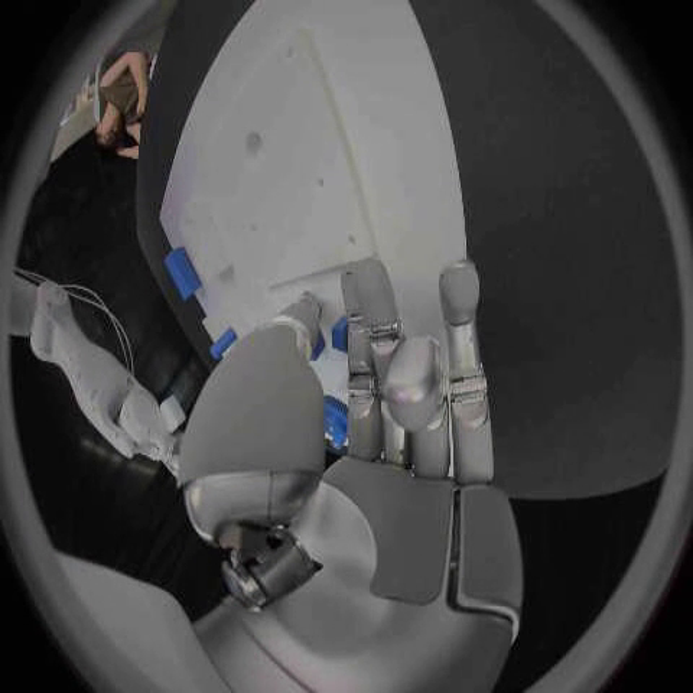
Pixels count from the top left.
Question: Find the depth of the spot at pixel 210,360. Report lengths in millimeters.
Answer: 497 mm or so.

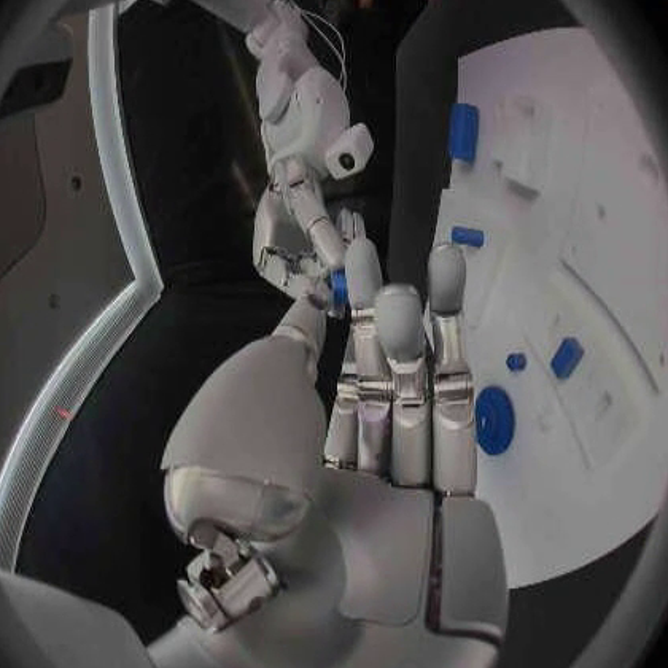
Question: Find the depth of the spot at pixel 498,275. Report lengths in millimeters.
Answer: 198 mm or so.

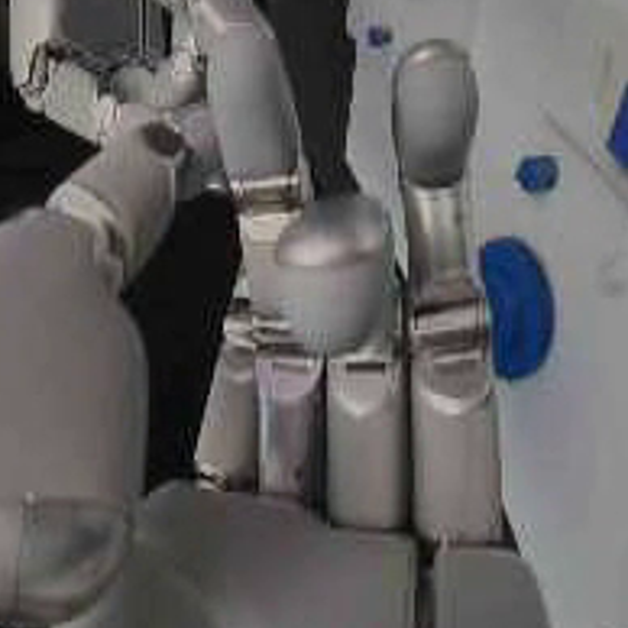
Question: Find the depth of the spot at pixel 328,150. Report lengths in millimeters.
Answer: 539 mm or so.

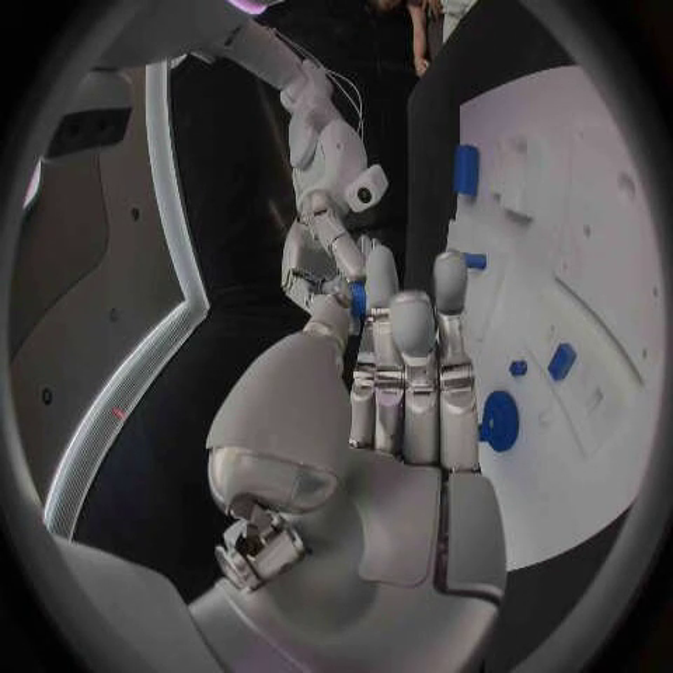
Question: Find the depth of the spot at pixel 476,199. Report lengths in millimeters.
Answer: 207 mm or so.

